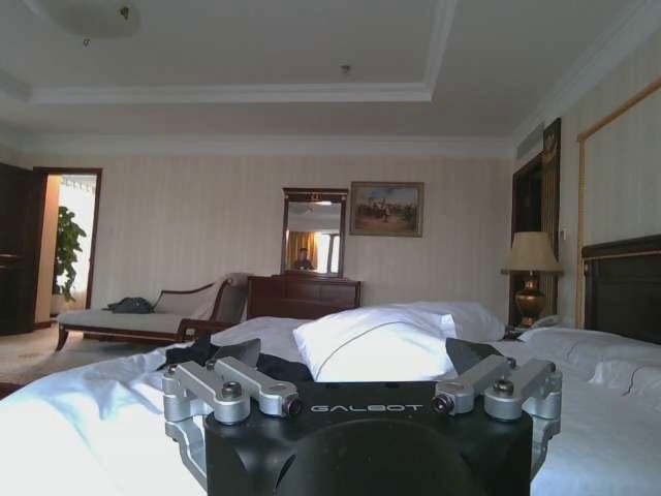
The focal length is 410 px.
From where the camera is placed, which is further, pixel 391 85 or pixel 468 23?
pixel 391 85

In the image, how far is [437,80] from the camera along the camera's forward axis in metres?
3.081

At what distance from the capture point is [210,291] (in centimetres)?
397.8

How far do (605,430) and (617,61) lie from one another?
2.289 m

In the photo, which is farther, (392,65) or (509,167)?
(509,167)

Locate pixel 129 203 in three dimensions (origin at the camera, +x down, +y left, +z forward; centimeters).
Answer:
(-56.4, 231.3, 463.8)

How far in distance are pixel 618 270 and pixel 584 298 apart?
395 mm

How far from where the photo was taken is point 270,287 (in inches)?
156.56

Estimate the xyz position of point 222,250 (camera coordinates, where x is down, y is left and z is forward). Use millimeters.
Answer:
(-20, 1204, 4491)

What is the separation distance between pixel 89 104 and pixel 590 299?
14.408 ft

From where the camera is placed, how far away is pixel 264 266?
4426 millimetres

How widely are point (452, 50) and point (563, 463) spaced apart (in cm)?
259.0

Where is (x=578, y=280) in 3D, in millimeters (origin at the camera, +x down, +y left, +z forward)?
(183, -1604, 2623)

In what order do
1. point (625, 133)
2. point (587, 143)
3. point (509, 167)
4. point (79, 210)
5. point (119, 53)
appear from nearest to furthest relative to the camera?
point (625, 133)
point (587, 143)
point (119, 53)
point (509, 167)
point (79, 210)

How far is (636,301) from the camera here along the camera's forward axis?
6.594ft

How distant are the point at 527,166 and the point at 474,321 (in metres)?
2.463

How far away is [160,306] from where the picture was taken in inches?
174.29

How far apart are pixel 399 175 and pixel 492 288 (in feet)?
4.968

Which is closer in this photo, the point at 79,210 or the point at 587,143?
the point at 587,143

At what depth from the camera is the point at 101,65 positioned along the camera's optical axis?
327.7 centimetres

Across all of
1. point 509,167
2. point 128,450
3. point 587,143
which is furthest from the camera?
point 509,167

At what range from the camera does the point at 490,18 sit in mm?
2340

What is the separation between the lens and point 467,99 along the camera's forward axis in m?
3.375
